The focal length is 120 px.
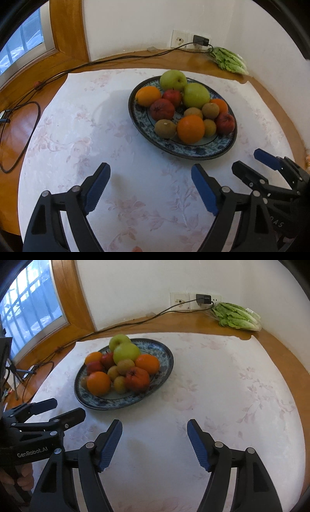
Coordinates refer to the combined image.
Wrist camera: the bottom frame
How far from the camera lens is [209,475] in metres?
0.091

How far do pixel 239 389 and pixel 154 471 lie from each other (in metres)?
0.161

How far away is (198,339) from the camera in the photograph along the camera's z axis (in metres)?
0.253

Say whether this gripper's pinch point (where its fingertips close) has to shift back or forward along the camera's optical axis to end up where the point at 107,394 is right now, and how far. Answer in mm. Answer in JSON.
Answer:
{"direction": "forward", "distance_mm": 39}

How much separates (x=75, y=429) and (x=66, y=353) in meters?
0.354

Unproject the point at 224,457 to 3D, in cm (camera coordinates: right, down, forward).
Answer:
(4.4, 4.3, 5.8)

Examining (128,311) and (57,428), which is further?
(128,311)

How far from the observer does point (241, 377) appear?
0.163 m

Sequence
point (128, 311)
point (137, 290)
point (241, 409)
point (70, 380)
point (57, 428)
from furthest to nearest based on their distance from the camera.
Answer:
point (128, 311) → point (137, 290) → point (70, 380) → point (241, 409) → point (57, 428)

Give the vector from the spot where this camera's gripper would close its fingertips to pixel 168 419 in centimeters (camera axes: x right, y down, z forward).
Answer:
(1.4, -0.2, 1.0)

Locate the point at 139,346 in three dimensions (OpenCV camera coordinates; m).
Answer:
(-0.032, -0.091, 0.234)

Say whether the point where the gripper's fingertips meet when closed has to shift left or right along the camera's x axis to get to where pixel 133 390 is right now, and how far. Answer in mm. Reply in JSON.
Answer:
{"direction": "left", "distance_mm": 28}

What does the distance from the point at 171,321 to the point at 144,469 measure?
412 mm

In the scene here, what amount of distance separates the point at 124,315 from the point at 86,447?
0.494m

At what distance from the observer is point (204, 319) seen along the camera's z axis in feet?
1.165

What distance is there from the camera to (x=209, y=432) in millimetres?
122

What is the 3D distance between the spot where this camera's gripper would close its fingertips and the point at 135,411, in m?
0.036

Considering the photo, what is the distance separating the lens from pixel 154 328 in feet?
1.096

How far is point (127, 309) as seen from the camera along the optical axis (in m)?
0.394

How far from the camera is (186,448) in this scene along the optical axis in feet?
0.375

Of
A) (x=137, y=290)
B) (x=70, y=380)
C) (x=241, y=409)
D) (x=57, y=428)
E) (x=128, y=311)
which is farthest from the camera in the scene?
(x=128, y=311)

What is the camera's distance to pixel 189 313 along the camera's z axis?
40.4 cm

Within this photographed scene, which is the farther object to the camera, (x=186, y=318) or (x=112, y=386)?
(x=186, y=318)

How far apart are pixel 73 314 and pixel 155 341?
394 millimetres

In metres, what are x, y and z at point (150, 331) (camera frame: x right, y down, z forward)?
(-0.016, -0.170, 0.320)

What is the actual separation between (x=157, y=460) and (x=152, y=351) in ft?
0.596

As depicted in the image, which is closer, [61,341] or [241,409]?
[241,409]
